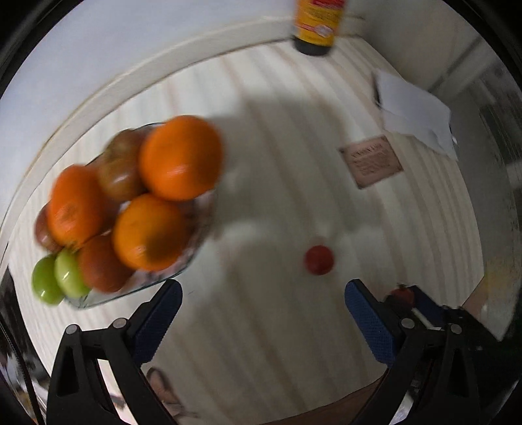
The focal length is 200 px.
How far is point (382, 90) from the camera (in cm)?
16.8
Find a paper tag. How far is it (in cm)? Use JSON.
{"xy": [372, 161], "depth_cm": 18.3}
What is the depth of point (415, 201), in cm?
17.9
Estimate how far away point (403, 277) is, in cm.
17.1
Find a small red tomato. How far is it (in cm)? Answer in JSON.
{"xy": [319, 260], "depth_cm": 15.6}
